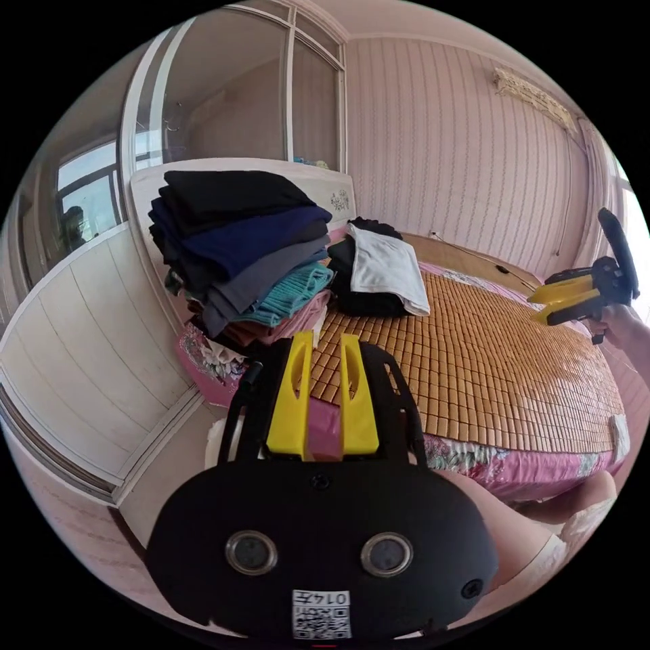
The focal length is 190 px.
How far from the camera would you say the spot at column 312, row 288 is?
42.2 centimeters

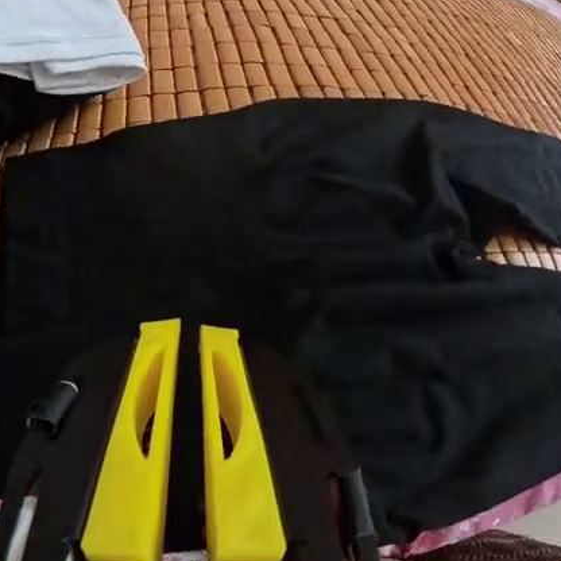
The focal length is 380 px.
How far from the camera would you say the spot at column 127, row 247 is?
26.5 centimeters

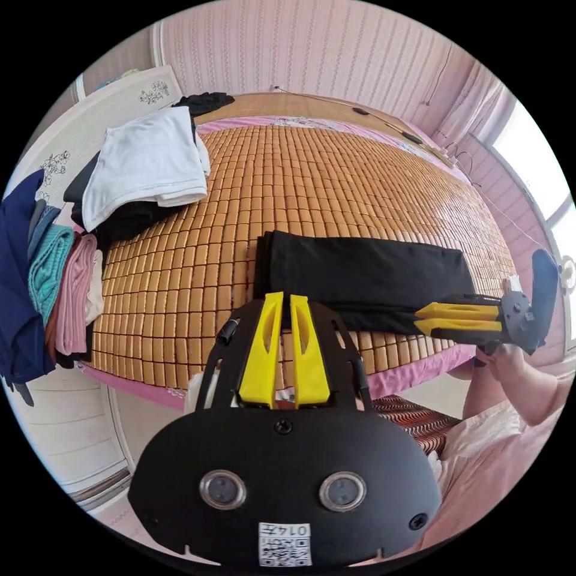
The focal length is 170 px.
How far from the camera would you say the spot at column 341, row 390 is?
6.1 centimeters

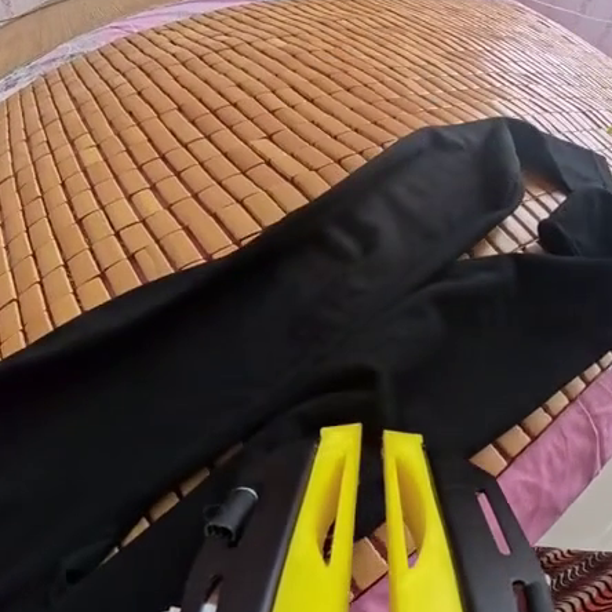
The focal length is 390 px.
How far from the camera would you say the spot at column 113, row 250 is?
31.9 centimeters

